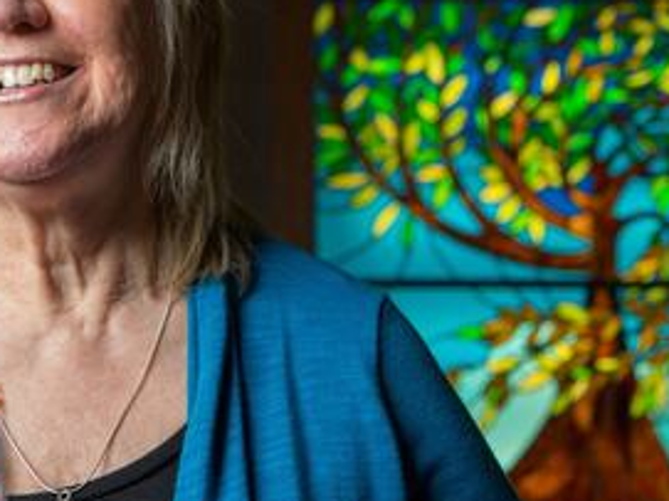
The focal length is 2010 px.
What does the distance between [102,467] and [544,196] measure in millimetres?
3954

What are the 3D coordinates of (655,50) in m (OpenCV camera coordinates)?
(0.86, -0.53, 5.35)

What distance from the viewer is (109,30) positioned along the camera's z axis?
4.72 feet

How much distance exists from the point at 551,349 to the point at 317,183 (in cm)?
75

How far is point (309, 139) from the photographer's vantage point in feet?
17.1

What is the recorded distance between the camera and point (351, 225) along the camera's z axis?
527 centimetres

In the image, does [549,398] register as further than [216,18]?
Yes

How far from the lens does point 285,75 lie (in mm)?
5207

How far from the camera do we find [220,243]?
1.56 meters

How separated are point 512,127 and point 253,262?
12.4ft

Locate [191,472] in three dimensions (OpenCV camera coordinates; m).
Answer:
(-0.10, 0.15, 1.38)

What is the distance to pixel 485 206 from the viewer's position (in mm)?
5289

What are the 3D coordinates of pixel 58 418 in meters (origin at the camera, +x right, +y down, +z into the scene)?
(-0.20, 0.12, 1.44)

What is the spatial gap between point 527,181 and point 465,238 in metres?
0.22

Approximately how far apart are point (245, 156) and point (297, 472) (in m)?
3.80

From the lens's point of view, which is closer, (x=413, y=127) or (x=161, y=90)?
(x=161, y=90)

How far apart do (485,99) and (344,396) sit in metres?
3.92

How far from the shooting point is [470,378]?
5.21 metres

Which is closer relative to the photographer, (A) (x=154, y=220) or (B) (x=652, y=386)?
(A) (x=154, y=220)

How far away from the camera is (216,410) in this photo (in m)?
1.42

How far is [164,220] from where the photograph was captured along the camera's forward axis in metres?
1.55
